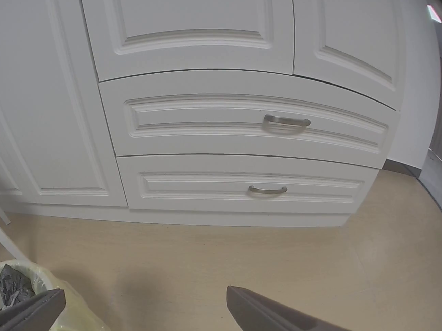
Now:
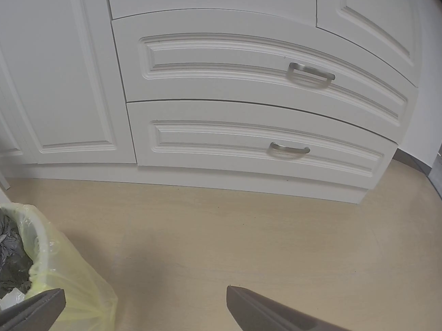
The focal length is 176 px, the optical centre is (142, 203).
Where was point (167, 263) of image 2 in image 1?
[157, 300]
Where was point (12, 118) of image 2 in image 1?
[11, 162]
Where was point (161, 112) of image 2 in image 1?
[147, 165]
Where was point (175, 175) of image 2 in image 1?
[164, 216]
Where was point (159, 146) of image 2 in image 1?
[147, 192]
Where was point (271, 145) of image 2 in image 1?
[250, 188]
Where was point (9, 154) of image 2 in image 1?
[9, 193]
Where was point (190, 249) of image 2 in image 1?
[177, 286]
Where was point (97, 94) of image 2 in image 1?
[89, 148]
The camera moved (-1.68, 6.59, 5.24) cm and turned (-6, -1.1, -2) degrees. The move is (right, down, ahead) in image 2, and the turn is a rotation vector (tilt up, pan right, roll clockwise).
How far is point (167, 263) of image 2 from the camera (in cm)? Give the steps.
Match in image 1: (157, 300)
Lens distortion: too large to triangulate
Estimated depth ≈ 37.5 cm
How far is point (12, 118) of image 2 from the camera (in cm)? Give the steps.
Match in image 1: (11, 162)
Lens distortion: too large to triangulate
Estimated depth ≈ 47.1 cm
